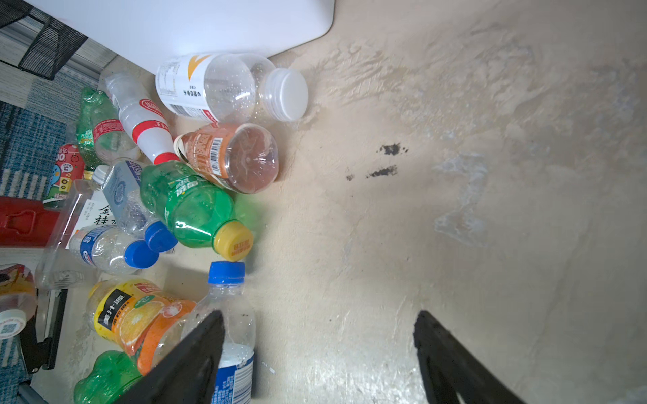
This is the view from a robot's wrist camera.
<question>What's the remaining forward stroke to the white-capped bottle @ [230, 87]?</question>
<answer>174 millimetres.</answer>
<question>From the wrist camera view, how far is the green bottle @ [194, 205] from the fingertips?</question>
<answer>166 millimetres.</answer>
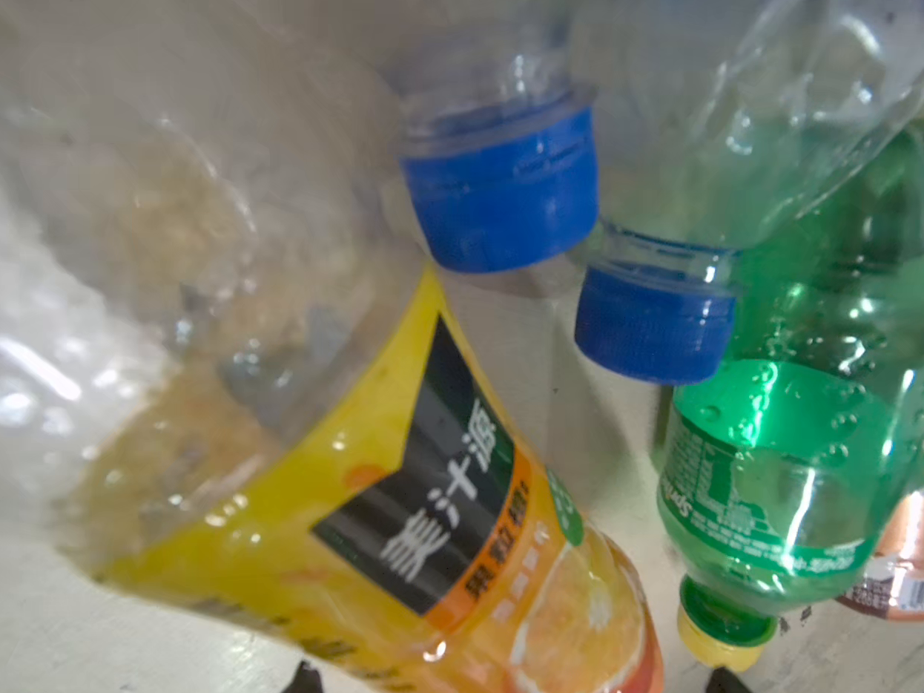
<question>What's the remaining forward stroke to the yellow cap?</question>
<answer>52 millimetres.</answer>
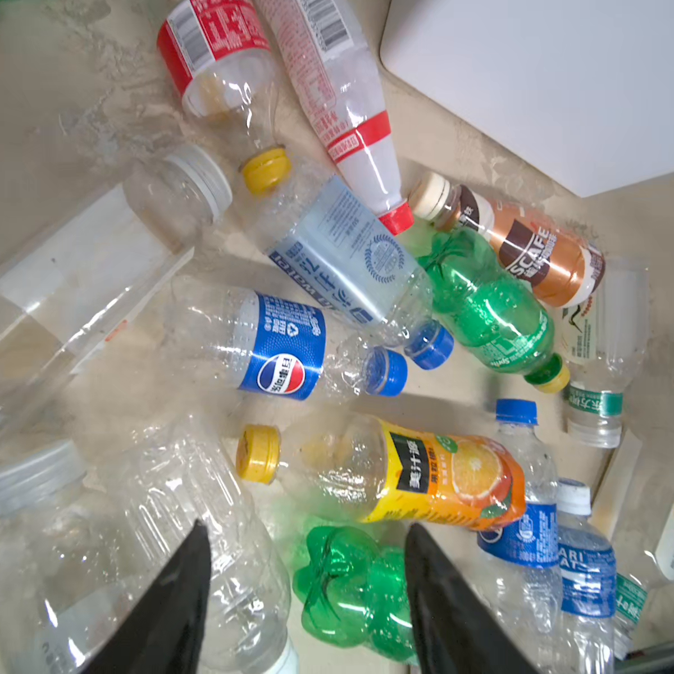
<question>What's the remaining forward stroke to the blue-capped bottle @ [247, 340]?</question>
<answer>110 millimetres.</answer>
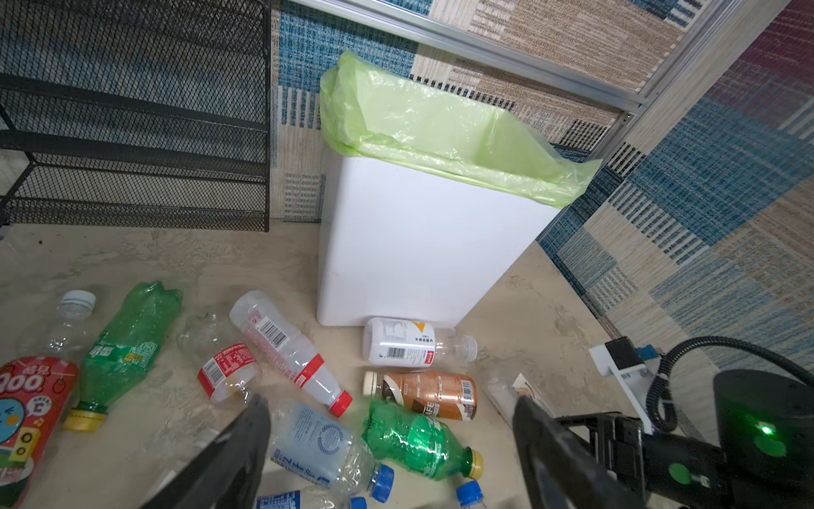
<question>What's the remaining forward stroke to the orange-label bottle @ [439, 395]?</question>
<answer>202 millimetres.</answer>
